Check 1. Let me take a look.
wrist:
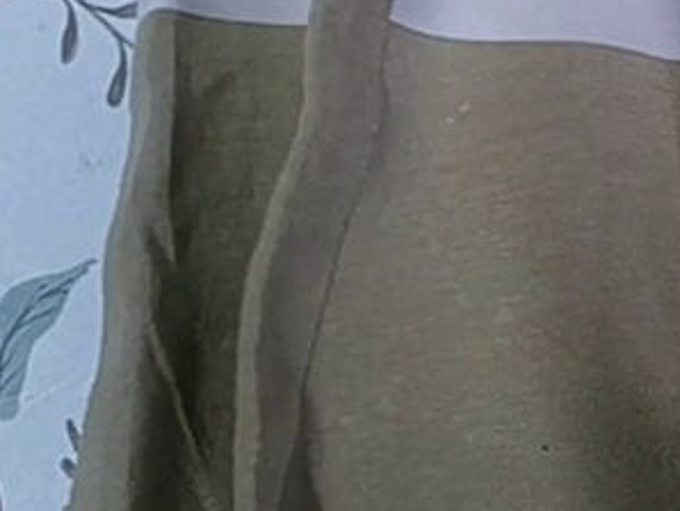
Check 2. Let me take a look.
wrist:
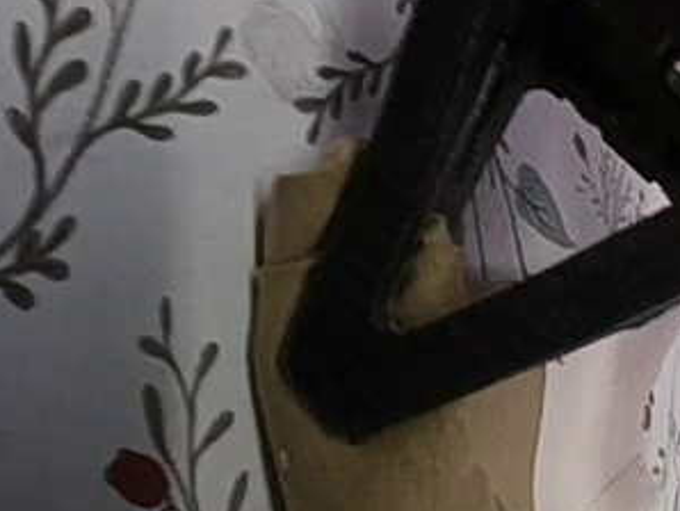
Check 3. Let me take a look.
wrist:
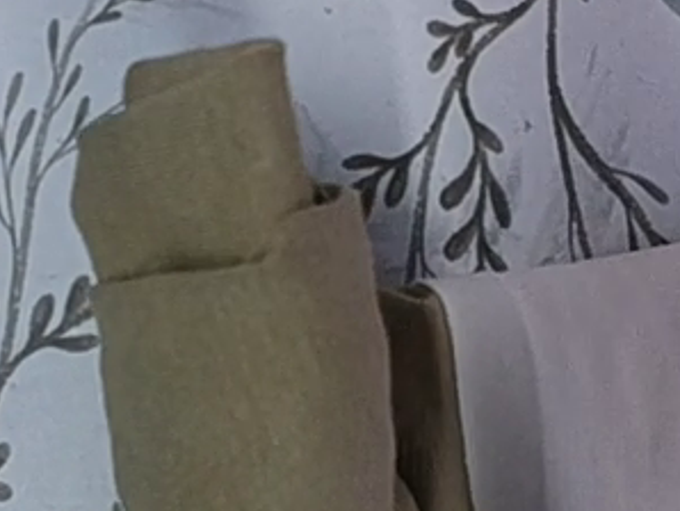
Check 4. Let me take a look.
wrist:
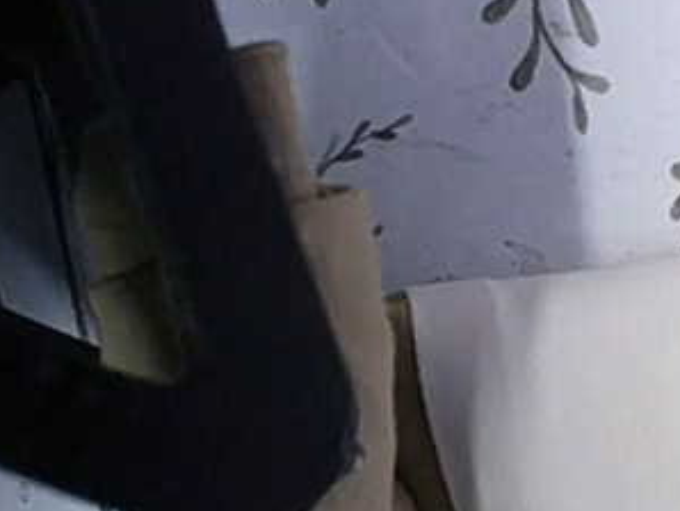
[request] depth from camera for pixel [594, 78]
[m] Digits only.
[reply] 0.106
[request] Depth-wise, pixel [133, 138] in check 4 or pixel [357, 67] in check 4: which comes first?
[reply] pixel [133, 138] in check 4
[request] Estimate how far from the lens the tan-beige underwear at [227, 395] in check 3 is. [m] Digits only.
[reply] 0.066
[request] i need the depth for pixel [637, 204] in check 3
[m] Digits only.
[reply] 0.118
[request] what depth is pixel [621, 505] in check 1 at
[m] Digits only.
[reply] 0.108
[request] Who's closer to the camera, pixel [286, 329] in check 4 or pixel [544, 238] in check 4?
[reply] pixel [286, 329] in check 4
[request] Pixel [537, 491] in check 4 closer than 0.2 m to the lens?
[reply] Yes
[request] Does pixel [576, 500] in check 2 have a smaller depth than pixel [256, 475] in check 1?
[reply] No
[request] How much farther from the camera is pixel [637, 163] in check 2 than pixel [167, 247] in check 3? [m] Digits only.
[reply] 0.048
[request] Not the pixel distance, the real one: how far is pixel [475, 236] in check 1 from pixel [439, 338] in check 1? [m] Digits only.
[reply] 0.016
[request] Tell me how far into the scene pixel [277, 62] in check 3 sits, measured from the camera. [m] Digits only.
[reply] 0.067
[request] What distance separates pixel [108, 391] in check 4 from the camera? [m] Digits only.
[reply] 0.053
